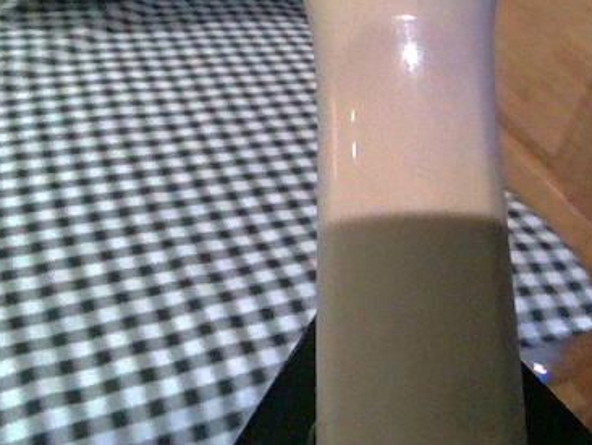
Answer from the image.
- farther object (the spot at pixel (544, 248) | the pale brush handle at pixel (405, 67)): spot at pixel (544, 248)
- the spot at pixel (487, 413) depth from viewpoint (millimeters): 68
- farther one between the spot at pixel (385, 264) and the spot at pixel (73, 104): spot at pixel (73, 104)
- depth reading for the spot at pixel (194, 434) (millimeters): 371
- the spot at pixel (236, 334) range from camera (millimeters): 413
